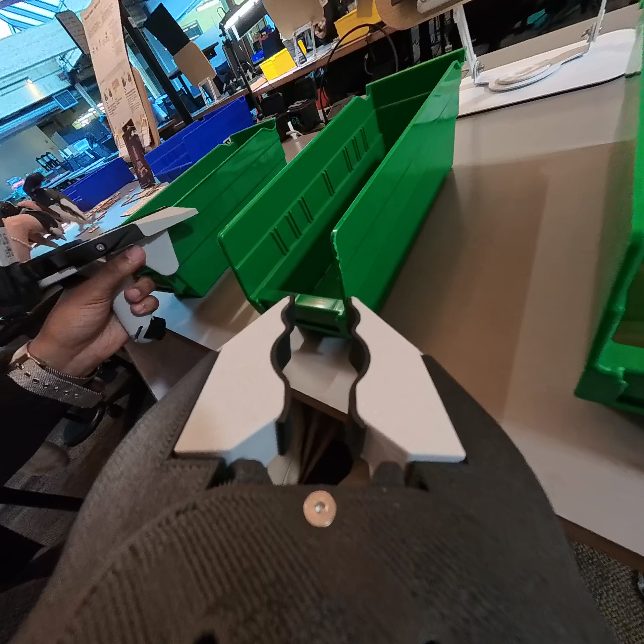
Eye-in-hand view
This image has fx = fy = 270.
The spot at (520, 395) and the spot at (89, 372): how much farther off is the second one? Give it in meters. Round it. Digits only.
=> 0.13
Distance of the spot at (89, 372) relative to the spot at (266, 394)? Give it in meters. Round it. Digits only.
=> 0.31
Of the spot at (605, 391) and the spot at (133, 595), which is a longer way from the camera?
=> spot at (605, 391)
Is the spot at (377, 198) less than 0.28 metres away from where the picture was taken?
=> Yes
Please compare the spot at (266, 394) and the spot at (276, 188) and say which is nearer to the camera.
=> spot at (266, 394)
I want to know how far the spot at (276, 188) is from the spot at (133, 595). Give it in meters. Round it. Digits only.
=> 0.24
